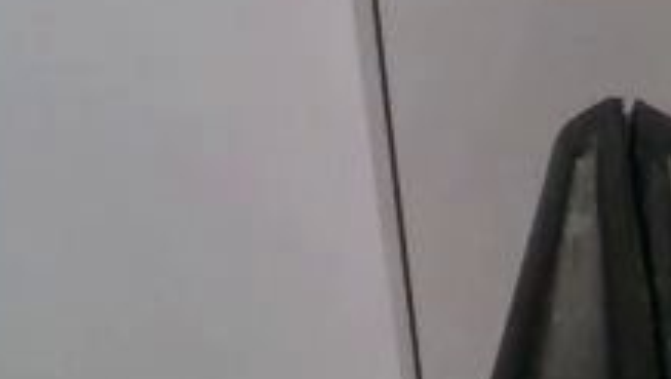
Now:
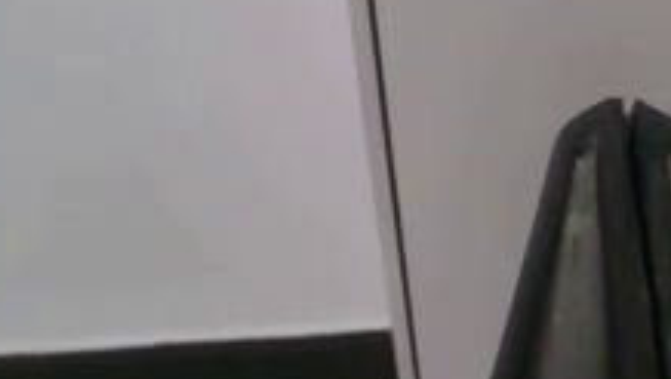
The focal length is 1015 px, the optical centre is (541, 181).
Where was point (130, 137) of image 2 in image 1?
[170, 259]
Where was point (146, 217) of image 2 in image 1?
[182, 325]
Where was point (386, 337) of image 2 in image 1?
out of view
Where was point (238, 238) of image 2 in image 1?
[266, 343]
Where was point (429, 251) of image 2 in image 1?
out of view
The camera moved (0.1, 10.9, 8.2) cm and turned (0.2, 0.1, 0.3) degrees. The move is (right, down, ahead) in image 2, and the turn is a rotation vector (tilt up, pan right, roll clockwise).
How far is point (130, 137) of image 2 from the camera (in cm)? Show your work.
Same point in image 1: (170, 259)
Lens distortion: small
With the camera's turn undone = (170, 259) rotated by (-0.2, -0.1, -0.3) degrees = (168, 265)
Disparity in y = 265 - 137 = 128 px
Pixels from centre = 265 - 181 = 84 px
Depth = (focal length * move down - pixels from centre * move ahead) / disparity = (1015 * 10.9 - 84 * 8.2) / 128 = (11063.5 - 688.8) / 128 = 10374.7 / 128 = 81.1 cm
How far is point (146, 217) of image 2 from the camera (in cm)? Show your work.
Same point in image 1: (182, 325)
Lens distortion: small
With the camera's turn undone = (182, 325) rotated by (-0.2, -0.1, -0.3) degrees = (181, 331)
Disparity in y = 331 - 217 = 114 px
Pixels from centre = 331 - 181 = 150 px
Depth = (focal length * move down - pixels from centre * move ahead) / disparity = (1015 * 10.9 - 150 * 8.2) / 114 = (11063.5 - 1230) / 114 = 9833.5 / 114 = 86.3 cm
